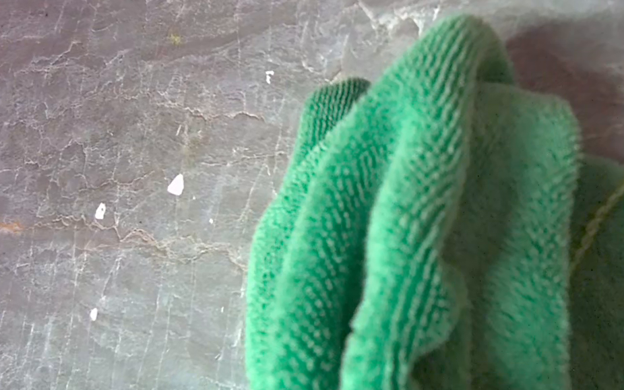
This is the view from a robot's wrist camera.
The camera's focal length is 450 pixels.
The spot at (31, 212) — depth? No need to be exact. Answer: 28 centimeters
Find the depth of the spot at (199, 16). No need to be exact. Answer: 24 centimeters
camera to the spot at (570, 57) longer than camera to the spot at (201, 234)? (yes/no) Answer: no
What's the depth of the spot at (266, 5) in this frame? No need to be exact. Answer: 21 centimeters
